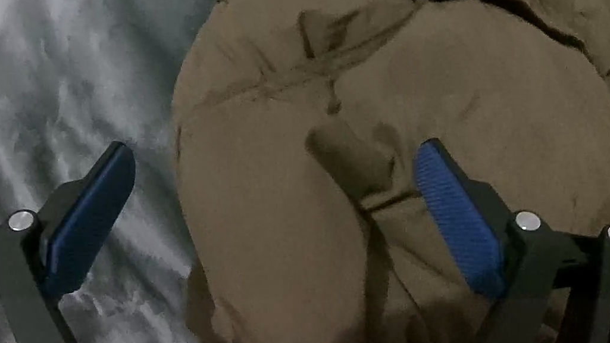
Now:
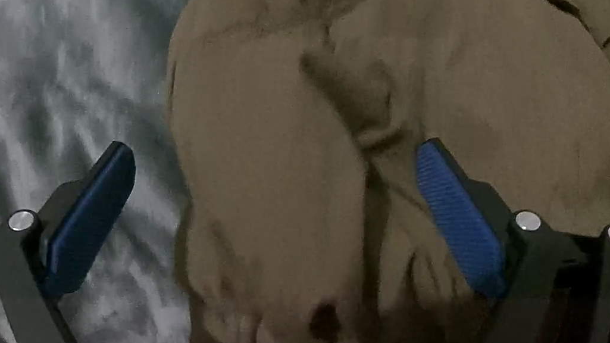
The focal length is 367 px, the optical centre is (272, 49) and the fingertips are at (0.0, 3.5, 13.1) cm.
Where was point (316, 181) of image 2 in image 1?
[320, 245]
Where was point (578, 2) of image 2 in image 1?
[582, 29]
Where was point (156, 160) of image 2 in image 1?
[163, 209]
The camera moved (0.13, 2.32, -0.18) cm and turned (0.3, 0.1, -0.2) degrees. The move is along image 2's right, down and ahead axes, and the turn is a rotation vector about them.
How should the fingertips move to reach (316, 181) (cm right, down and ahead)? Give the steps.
Match in image 1: (320, 245)
Lens distortion: too large to triangulate
Depth: about 10.6 cm
Right of the camera: about 1.4 cm
Down from the camera: about 4.0 cm
Offset = (right, down, depth) - fingertips = (1.4, 4.0, 10.6) - (0.0, 3.5, 13.1) = (1.4, 0.5, -2.5) cm
Between the fingers? maybe
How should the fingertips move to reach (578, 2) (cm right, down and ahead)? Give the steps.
Match in image 1: (582, 29)
Lens distortion: too large to triangulate
Depth: about 21.2 cm
Right of the camera: about 24.2 cm
Down from the camera: about -3.7 cm
Offset = (right, down, depth) - fingertips = (24.2, -3.7, 21.2) - (0.0, 3.5, 13.1) = (24.2, -7.2, 8.1) cm
Between the fingers? no
